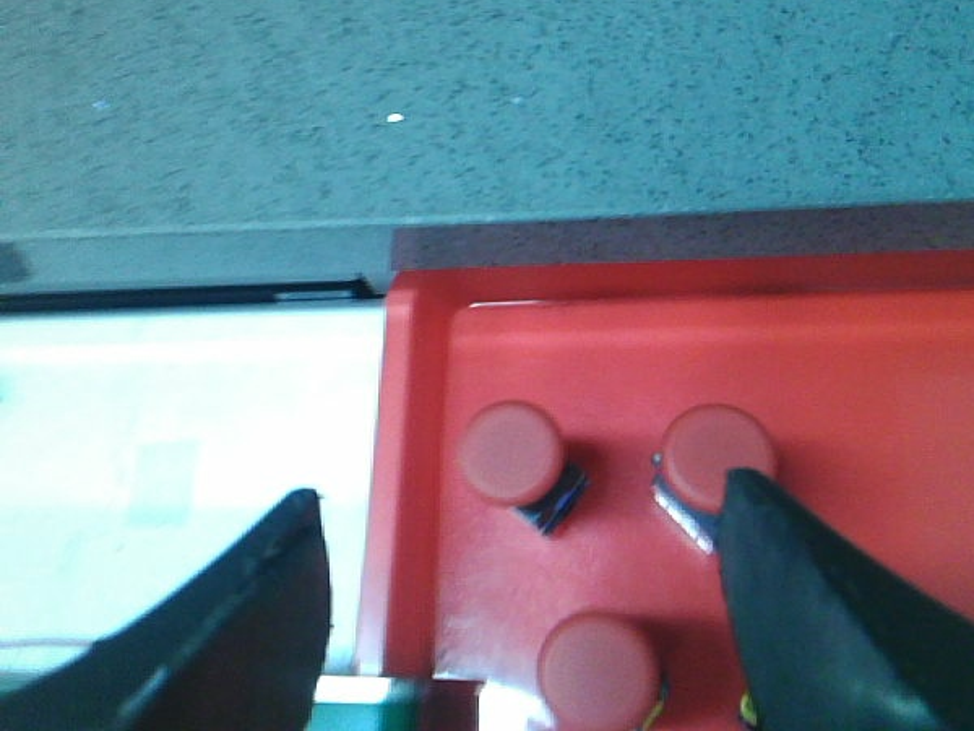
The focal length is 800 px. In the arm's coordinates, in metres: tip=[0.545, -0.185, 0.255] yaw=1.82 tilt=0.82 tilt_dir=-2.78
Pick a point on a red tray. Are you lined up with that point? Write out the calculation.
Red tray: at (885, 366)
Going straight down, the gripper lands at: (593, 632)
Offset right in the image ≈ 0.128 m
Offset up in the image ≈ 0.108 m
Image right, in the arm's axes = (cos(yaw), sin(yaw)) = (cos(1.82), sin(1.82)) = (-0.247, 0.969)
Image up, in the arm's axes = (-sin(yaw), cos(yaw)) = (-0.969, -0.247)
Move = offset right × image right + offset up × image up = 0.128 × (-0.247, 0.969) + 0.108 × (-0.969, -0.247) = (-0.136, 0.097) m
Target = tip + move = (0.545, -0.185) + (-0.136, 0.097) = (0.409, -0.088) m
Length of the move = √((-0.136)² + 0.097²) = 0.167 m
Lined up (within 0.02 m)? 0.167 ≥ 0.02, so no
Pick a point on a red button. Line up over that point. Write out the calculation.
Red button: at (510, 450)
Going straight down, the gripper lands at: (593, 632)
Offset right in the image ≈ -0.024 m
Offset up in the image ≈ 0.059 m
Image right, in the arm's axes = (cos(yaw), sin(yaw)) = (cos(1.82), sin(1.82)) = (-0.247, 0.969)
Image up, in the arm's axes = (-sin(yaw), cos(yaw)) = (-0.969, -0.247)
Move = offset right × image right + offset up × image up = -0.024 × (-0.247, 0.969) + 0.059 × (-0.969, -0.247) = (-0.051, -0.038) m
Target = tip + move = (0.545, -0.185) + (-0.051, -0.038) = (0.494, -0.223) m
Length of the move = √((-0.051)² + (-0.038)²) = 0.064 m
Lined up to begin with (within 0.02 m)? 0.064 ≥ 0.02, so no
